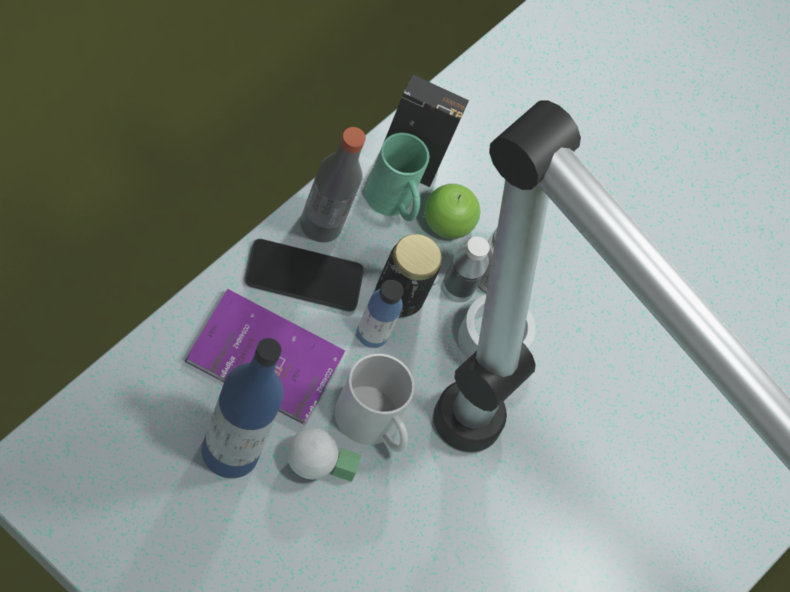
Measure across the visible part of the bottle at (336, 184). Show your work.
Real size ≈ 5.8 cm
Opposite edges: (316, 176), (356, 192)
Apparent size = √((356 - 316)² + (192 - 176)²) = 43 px
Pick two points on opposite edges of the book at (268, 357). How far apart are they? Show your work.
Real size ≈ 17.8 cm
Opposite edges: (206, 325), (324, 387)
Apparent size = √((324 - 206)² + (387 - 325)²) = 133 px
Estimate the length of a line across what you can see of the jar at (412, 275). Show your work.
Real size ≈ 6.8 cm
Opposite edges: (386, 263), (431, 285)
Apparent size = √((431 - 386)² + (285 - 263)²) = 50 px
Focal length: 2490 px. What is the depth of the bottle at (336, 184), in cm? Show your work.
Depth = focal length × real size / apparent size = 2490 × 5.8 / 43 = 335.9 cm
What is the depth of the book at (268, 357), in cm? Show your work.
Depth = focal length × real size / apparent size = 2490 × 17.8 / 133 = 333.2 cm
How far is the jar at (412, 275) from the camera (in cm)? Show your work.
Depth = focal length × real size / apparent size = 2490 × 6.8 / 50 = 338.6 cm
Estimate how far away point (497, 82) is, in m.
3.625
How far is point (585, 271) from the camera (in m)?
3.505
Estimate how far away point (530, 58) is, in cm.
365.8
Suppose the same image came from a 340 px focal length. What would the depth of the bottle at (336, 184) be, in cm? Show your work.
Depth = focal length × real size / apparent size = 340 × 5.8 / 43 = 45.9 cm
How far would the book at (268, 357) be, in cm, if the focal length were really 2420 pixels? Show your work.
Depth = focal length × real size / apparent size = 2420 × 17.8 / 133 = 323.9 cm
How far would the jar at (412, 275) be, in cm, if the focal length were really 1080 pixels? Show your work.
Depth = focal length × real size / apparent size = 1080 × 6.8 / 50 = 146.9 cm
